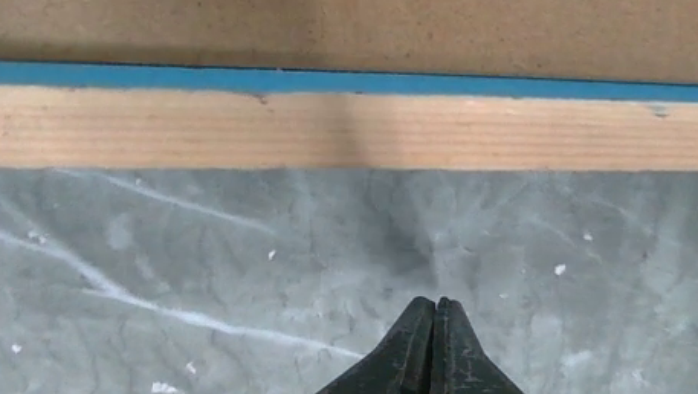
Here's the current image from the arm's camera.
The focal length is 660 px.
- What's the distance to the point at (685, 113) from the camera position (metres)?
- It's roughly 0.112 metres from the lens.
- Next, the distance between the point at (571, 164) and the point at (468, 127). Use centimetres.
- About 2.1 centimetres, straight-line.
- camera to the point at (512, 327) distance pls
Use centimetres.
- Roughly 16.6 centimetres from the viewpoint.
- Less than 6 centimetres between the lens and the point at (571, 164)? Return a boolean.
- False
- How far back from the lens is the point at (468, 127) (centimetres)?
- Maybe 11.4 centimetres.
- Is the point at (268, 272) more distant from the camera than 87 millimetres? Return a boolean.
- True
